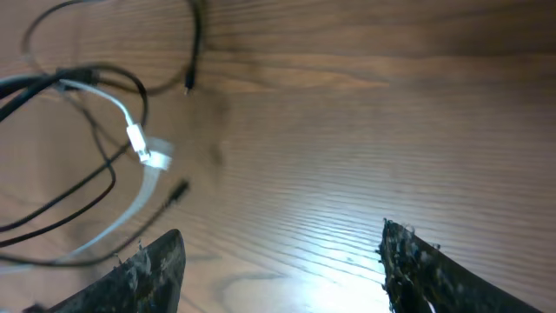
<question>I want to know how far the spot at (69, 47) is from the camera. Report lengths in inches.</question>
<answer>17.7 inches</answer>
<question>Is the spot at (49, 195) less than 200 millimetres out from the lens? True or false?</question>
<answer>false</answer>
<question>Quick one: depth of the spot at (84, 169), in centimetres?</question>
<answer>43.8 centimetres</answer>
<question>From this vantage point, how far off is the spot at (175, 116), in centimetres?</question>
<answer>33.7 centimetres</answer>
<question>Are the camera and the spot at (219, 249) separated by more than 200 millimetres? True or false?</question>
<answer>true</answer>
